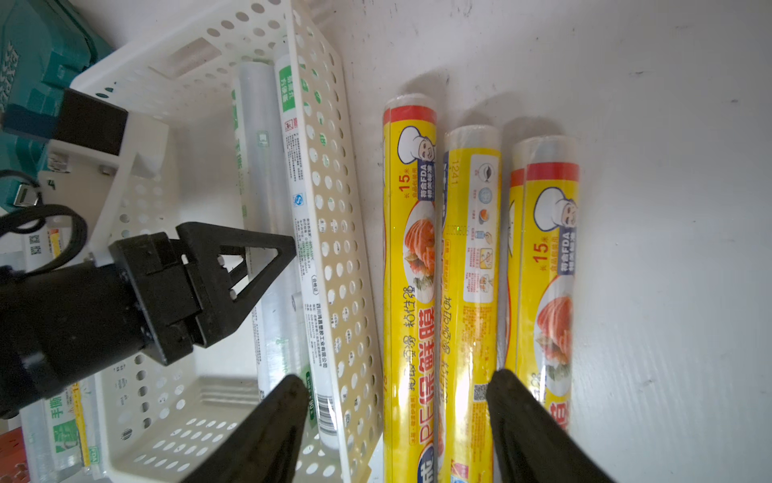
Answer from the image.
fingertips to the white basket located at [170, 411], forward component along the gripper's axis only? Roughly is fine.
approximately 5 in

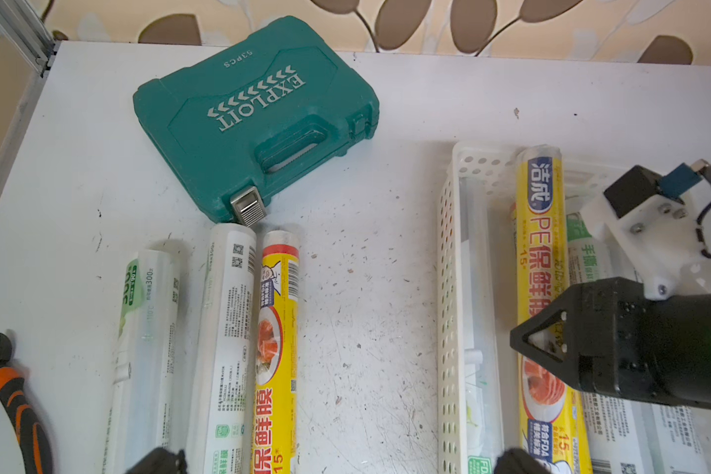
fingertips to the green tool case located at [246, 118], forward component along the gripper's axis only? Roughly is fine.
approximately 14 in

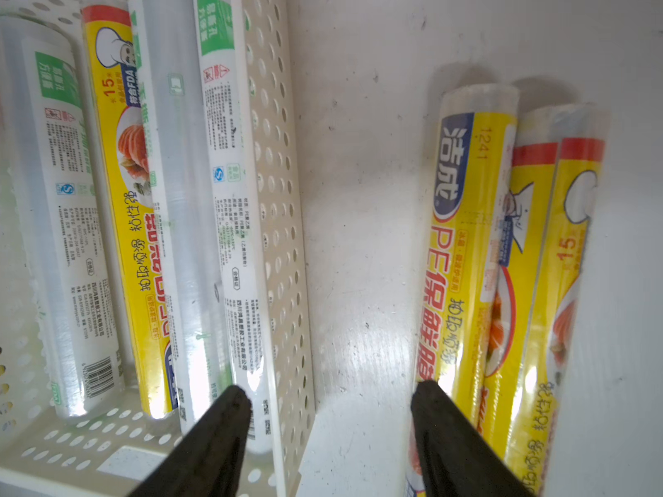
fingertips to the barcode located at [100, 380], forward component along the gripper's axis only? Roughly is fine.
approximately 4 in

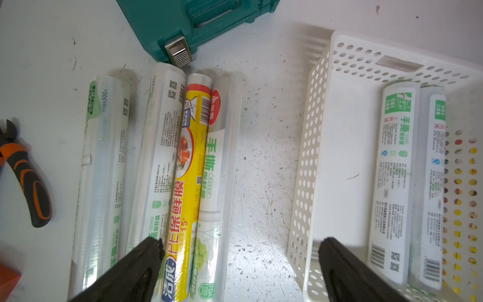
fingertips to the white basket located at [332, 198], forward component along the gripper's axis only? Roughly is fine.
approximately 6 in

